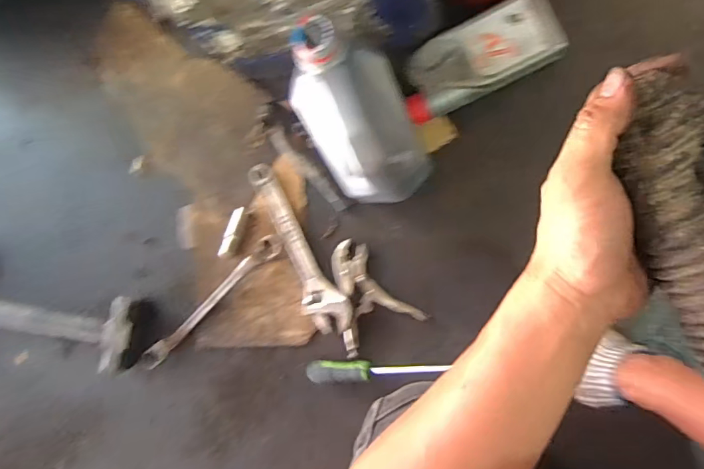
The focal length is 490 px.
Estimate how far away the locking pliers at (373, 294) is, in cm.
75.6
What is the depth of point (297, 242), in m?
0.748
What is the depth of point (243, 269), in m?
0.768
